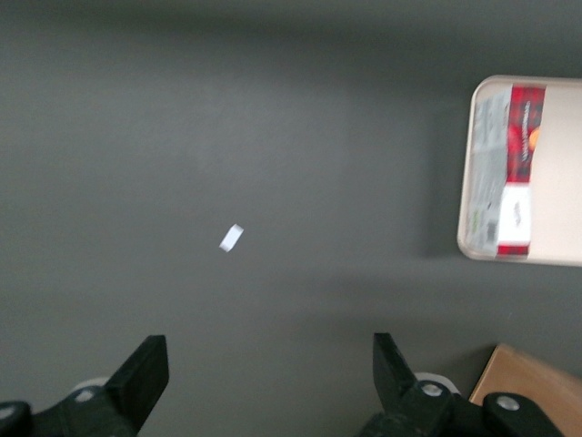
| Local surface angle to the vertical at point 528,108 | 77° |
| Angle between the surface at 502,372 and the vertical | 0° |
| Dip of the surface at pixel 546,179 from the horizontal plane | 0° |
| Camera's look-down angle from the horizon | 85° |
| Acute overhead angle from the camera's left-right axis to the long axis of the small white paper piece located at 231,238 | 56° |
